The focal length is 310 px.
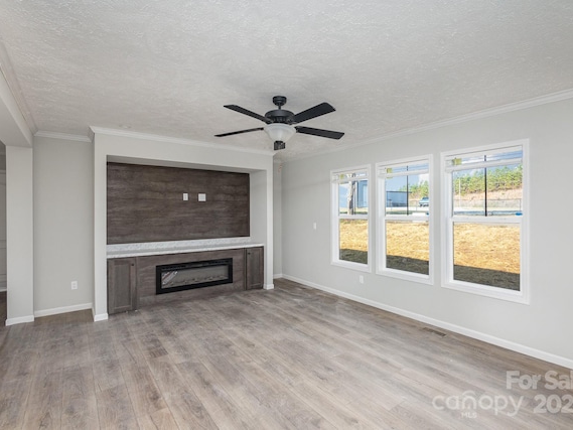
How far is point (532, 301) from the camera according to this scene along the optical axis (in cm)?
317

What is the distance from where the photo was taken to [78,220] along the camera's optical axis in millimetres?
4644

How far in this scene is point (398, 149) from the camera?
446 centimetres

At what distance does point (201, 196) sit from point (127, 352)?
3.08 metres

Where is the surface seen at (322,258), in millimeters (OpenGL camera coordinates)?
(676, -808, -5782)

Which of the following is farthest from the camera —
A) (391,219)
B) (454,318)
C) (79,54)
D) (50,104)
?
(391,219)

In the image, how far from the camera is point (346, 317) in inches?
169

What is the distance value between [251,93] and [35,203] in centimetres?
364

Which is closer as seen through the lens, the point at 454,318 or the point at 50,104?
the point at 50,104

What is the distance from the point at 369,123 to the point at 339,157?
1445 mm

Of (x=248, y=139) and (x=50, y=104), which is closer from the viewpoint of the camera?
(x=50, y=104)

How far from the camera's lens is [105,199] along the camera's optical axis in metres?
4.25

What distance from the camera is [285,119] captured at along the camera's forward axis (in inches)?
113

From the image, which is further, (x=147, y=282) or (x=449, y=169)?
(x=147, y=282)

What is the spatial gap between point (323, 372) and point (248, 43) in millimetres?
2784

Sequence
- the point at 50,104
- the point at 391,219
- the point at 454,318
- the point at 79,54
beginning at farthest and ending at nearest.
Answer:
the point at 391,219 > the point at 454,318 > the point at 50,104 > the point at 79,54

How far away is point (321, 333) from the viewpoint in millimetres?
3754

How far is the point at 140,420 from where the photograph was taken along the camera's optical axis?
7.23 feet

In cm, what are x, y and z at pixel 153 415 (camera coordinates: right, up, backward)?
(-97, -146, -226)

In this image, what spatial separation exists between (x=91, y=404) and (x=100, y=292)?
7.06ft

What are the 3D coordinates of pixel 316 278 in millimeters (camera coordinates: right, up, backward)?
(577, -1212, -5923)

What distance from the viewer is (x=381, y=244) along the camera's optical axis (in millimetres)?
4735

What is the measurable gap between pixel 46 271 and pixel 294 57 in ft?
14.9
